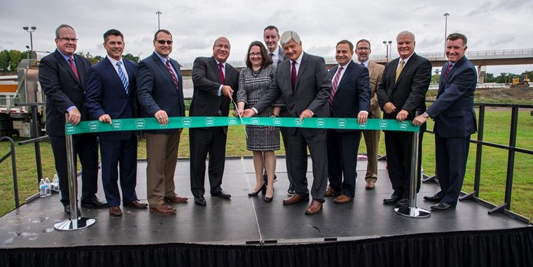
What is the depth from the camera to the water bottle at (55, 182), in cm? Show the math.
Edge pixels: (55, 173), (55, 192)
Physical size across the view ≈ 24.1 cm
Size in the image = 192 - 173 = 19 px
Focal length ≈ 360 px
Distance = focal length · physical size / size in the image = 360 · 24.1 / 19 = 456.6 cm
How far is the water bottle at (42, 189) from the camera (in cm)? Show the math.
Edge pixels: (42, 178), (42, 197)
Physical size across the view ≈ 23.4 cm
Size in the image = 197 - 178 = 19 px
Distance = focal length · physical size / size in the image = 360 · 23.4 / 19 = 443.4 cm
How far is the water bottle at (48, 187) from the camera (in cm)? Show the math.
Edge pixels: (47, 177), (48, 195)
Physical size across the view ≈ 22.8 cm
Size in the image = √((48 - 47)² + (195 - 177)²) = 18 px
Distance = focal length · physical size / size in the image = 360 · 22.8 / 18 = 456.0 cm
